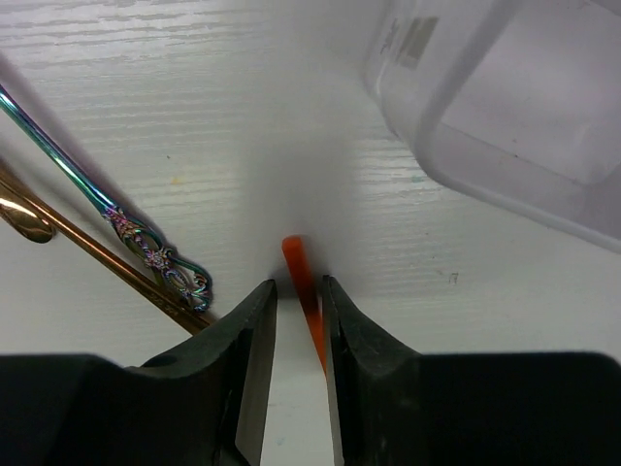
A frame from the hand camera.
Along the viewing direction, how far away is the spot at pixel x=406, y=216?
13.3 cm
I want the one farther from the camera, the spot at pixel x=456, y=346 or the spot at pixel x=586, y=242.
the spot at pixel x=456, y=346
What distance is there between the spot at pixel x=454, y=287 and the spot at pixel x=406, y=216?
3.8 cm
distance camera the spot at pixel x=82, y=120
11.6 cm
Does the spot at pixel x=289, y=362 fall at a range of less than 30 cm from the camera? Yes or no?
yes
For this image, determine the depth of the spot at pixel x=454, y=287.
14.8 cm
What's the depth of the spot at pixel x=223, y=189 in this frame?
12.7 cm
